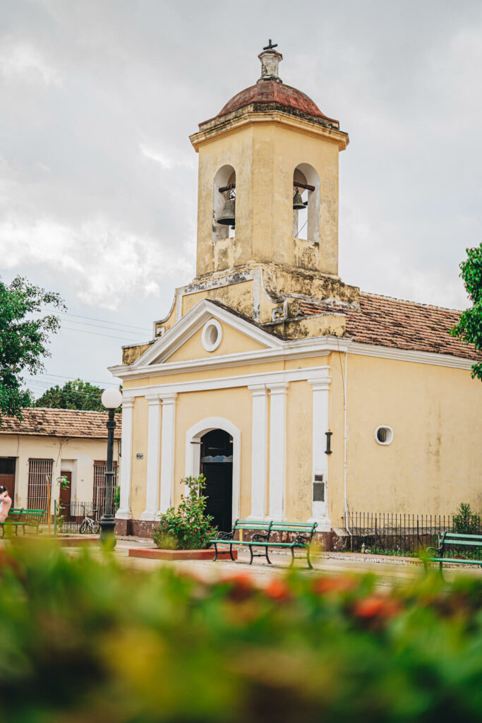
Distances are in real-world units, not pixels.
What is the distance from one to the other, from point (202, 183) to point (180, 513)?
32.6 feet

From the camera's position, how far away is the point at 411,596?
2.71 meters

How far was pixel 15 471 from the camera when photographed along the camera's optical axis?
32.4 metres

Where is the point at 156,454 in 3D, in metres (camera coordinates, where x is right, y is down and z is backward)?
(-2.23, 2.45, -22.84)

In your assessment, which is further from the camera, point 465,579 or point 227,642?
point 465,579

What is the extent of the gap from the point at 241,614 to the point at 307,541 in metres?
16.2

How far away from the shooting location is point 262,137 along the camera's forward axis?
21422mm

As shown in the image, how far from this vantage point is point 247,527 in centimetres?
1759

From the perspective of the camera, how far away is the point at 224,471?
73.1ft

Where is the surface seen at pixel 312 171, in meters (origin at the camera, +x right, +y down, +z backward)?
(1.83, -4.89, -22.28)

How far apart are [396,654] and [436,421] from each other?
63.3 ft

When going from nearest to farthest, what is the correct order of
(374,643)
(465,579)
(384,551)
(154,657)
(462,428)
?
(154,657)
(374,643)
(465,579)
(384,551)
(462,428)

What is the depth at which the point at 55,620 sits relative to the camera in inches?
80.0

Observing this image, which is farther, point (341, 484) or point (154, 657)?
point (341, 484)

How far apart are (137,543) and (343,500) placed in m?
5.16

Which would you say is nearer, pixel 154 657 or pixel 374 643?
pixel 154 657

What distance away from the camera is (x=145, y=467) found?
2327 centimetres

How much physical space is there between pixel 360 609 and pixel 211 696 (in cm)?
94

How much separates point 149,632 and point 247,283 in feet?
63.1

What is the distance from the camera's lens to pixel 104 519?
54.6ft

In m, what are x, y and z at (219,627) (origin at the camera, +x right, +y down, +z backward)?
(-0.05, 0.61, -1.98)

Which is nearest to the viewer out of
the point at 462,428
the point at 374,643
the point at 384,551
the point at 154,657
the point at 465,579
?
the point at 154,657

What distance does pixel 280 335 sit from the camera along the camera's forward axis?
19.5m
